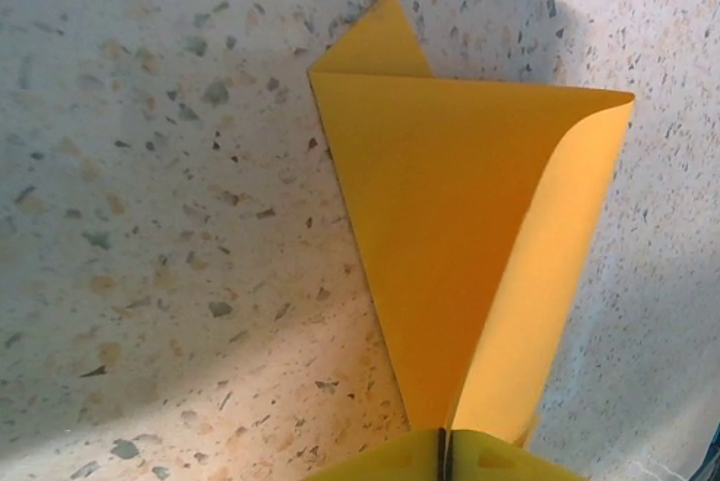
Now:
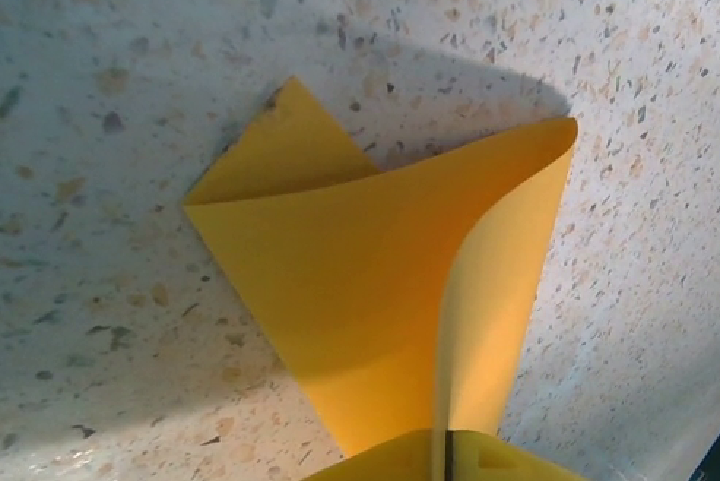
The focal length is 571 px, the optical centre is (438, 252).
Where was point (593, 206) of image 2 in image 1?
hidden
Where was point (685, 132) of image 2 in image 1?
[606, 33]
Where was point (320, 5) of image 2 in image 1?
out of view
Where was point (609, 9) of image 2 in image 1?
out of view
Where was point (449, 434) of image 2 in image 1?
on the gripper
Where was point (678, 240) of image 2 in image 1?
[628, 164]
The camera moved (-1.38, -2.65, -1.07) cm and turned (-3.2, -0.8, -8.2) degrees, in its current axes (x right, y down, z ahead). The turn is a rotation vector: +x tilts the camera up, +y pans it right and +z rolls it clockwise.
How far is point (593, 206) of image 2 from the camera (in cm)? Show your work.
Same point in image 1: hidden, so can't triangulate
Depth by eye ~ 14.6 cm
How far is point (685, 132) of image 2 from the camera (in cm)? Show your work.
Same point in image 1: (606, 33)
Lens distortion: small
With the camera's turn undone = (606, 33) rotated by (3.2, 0.8, 8.2) degrees = (651, 22)
Parallax in y = 22 - 132 = -110 px
Pixels from centre = 22 - 252 = -230 px
Depth = (focal length * move down - pixels from centre * move ahead) / parallax = (571 * (-2.65) - (-230) * (-1.07)) / (-110) = (-1513.15 - 246.1) / (-110) = -1759.25 / (-110) = 16.0 cm
